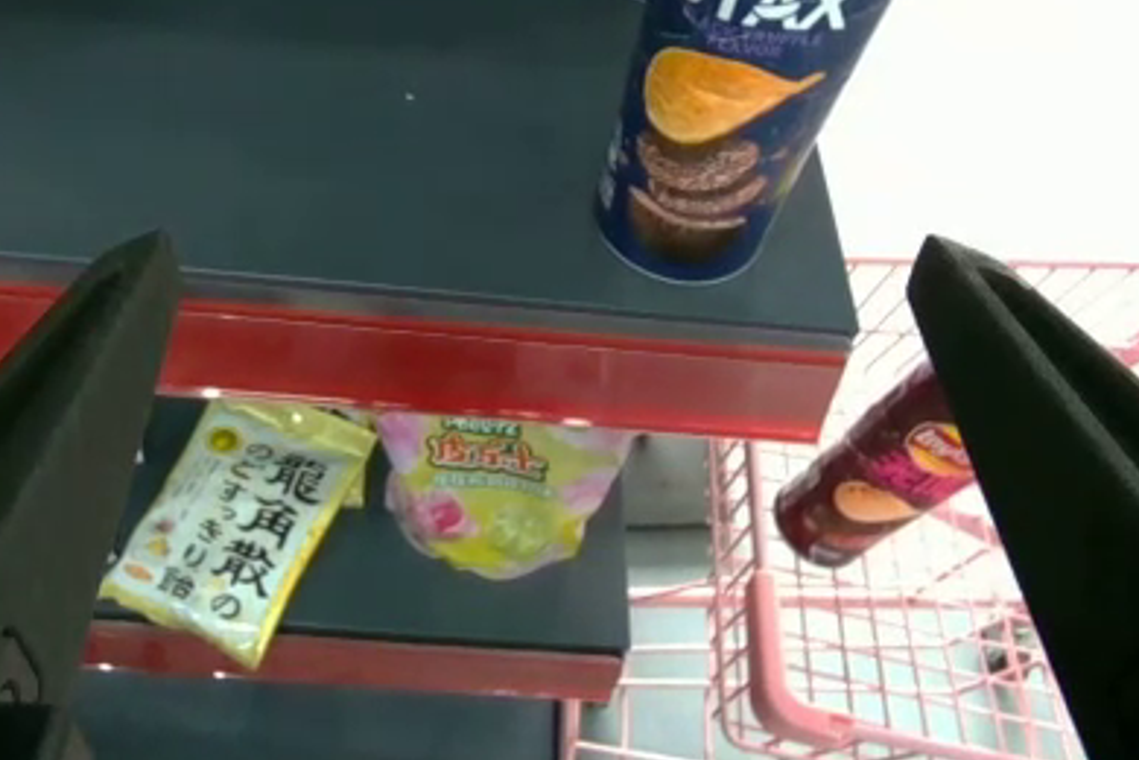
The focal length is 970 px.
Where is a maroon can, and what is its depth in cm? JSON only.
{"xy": [895, 469], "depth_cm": 53.7}
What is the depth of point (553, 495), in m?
0.626
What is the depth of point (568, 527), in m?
0.659
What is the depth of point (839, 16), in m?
0.256
